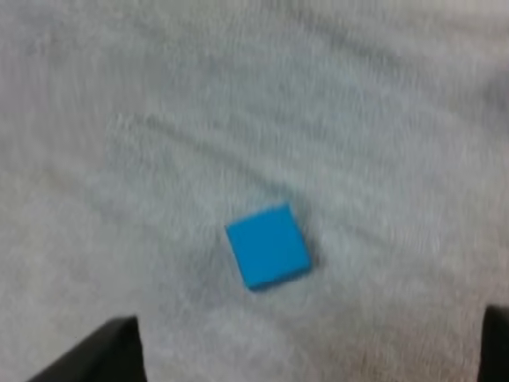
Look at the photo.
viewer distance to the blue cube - 31cm
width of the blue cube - 4cm
